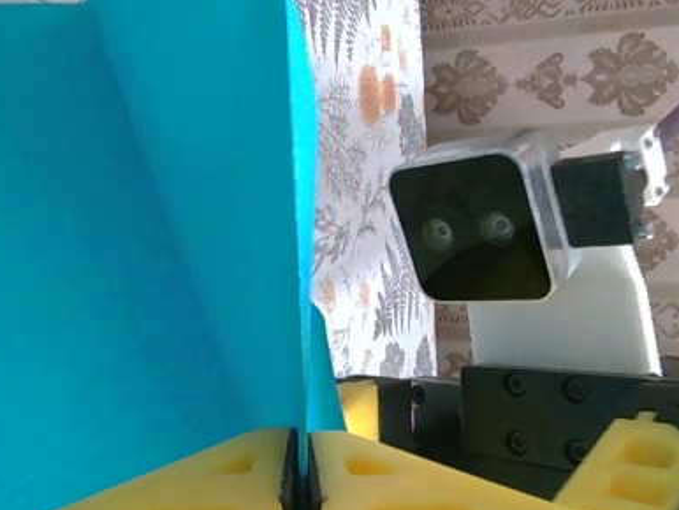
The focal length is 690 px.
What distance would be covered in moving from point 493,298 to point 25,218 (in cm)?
12.1

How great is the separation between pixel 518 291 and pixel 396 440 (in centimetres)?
5.6

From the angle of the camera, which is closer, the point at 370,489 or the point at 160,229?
the point at 370,489

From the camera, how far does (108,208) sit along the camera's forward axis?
0.596 ft

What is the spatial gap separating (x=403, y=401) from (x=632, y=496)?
8.4 cm

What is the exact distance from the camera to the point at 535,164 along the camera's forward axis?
0.17 meters

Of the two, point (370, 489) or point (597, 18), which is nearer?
point (370, 489)

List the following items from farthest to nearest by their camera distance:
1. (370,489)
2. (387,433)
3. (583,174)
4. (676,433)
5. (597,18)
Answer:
(597,18)
(387,433)
(583,174)
(676,433)
(370,489)

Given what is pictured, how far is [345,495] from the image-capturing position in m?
0.07

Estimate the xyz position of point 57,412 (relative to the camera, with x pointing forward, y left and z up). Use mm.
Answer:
(171, 71, -40)

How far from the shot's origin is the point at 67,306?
17.4 cm

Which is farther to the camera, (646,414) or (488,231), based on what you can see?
(488,231)

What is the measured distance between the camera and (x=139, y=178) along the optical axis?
0.18 meters

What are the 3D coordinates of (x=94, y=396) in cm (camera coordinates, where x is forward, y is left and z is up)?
(17.5, 6.3, -3.6)

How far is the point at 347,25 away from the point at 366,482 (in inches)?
14.89

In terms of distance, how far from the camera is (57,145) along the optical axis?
0.18 metres

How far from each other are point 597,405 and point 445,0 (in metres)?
0.52

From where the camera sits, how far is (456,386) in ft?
0.67

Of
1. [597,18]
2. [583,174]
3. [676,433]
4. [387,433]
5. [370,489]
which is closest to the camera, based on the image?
[370,489]

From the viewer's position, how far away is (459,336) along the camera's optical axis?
68.8 centimetres

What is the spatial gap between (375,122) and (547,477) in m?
0.32

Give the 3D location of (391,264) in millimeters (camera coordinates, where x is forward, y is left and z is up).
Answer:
(502, -37, -6)

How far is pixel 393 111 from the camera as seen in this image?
0.50m
